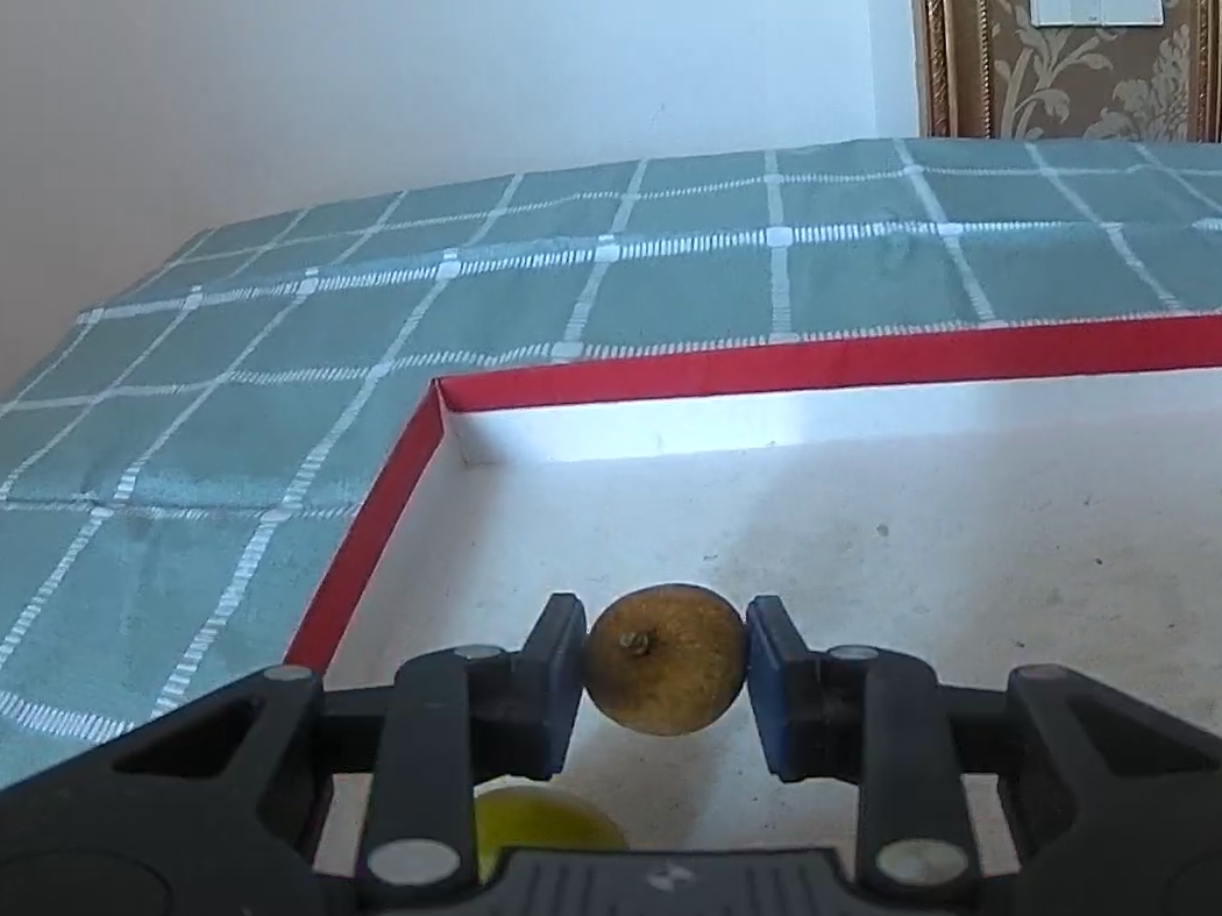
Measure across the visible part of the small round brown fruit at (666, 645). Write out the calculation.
Real span ≈ 2.5 cm
Edges: (662, 736), (670, 585)
Span in pixels = √((670 - 662)² + (736 - 585)²) = 151 px
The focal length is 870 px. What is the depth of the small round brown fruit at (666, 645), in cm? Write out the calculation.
Distance from the camera = focal length × real span / span in pixels = 870 × 2.5 / 151 = 14.4 cm
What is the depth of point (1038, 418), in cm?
27.3
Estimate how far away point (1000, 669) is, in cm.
19.5
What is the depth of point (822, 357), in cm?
27.7
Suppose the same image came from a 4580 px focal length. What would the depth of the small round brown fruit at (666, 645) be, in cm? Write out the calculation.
Distance from the camera = focal length × real span / span in pixels = 4580 × 2.5 / 151 = 75.8 cm
